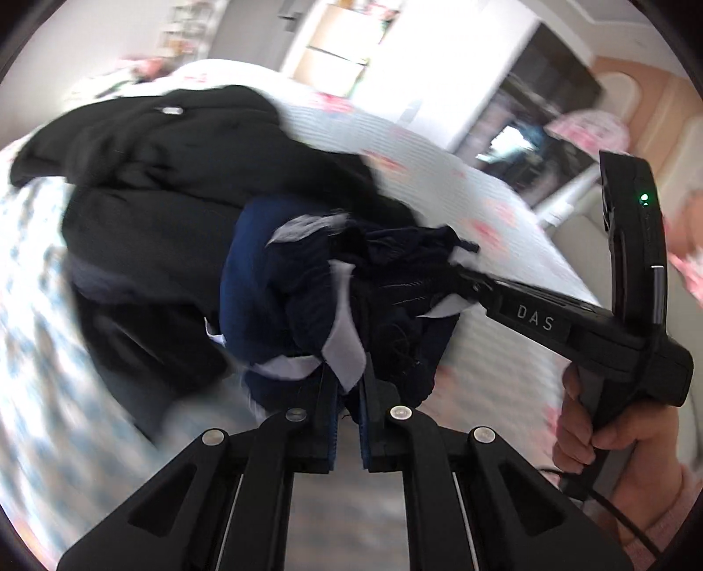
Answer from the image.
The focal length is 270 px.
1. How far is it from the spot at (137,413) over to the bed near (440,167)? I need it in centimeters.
89.5 centimeters.
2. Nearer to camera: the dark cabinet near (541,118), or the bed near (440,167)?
The bed.
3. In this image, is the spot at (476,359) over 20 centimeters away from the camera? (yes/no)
Yes.
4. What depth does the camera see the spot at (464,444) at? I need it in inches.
2.5 inches.
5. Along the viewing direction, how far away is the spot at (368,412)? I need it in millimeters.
78 millimeters.
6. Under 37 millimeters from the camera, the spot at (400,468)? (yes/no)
No.
